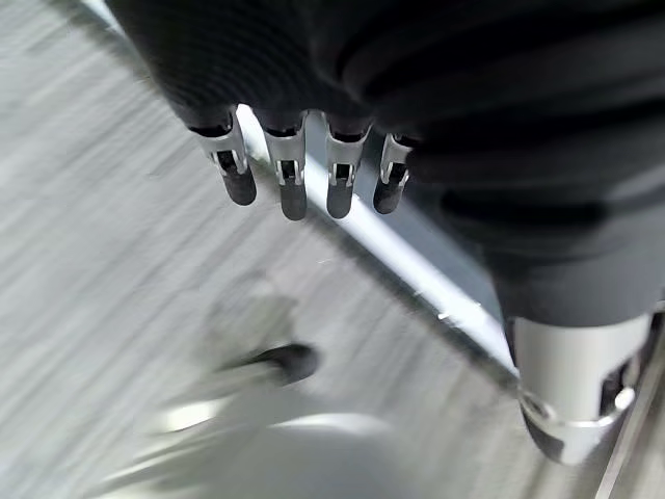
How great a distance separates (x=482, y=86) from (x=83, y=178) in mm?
670

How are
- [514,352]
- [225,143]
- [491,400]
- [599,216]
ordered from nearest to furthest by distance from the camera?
[599,216], [514,352], [225,143], [491,400]

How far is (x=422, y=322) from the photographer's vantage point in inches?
24.57

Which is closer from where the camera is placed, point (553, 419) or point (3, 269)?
point (553, 419)

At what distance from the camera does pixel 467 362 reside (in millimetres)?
632

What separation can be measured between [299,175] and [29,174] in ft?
1.96

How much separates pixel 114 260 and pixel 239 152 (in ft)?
1.65

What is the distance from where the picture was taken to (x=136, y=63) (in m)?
0.59

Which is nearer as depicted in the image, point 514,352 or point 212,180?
point 514,352

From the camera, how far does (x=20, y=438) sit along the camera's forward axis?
17.92 inches

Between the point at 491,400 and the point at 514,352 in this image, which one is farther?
the point at 491,400

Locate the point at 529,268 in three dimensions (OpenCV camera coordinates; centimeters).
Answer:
(3.7, 0.0, 6.3)

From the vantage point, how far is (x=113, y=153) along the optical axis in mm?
554

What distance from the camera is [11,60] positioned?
0.54m

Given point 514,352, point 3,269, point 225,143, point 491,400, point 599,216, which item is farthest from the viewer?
point 491,400

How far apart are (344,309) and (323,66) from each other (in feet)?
1.78

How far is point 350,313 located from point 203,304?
9.99 inches

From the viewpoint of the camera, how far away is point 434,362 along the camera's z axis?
61.4cm

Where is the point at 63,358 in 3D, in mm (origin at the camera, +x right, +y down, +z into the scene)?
(-412, 134, 486)

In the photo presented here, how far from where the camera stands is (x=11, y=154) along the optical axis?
51.6cm

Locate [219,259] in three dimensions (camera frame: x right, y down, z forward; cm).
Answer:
(-20.7, -1.5, 56.2)

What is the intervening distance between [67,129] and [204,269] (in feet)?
1.07

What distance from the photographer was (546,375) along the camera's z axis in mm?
78
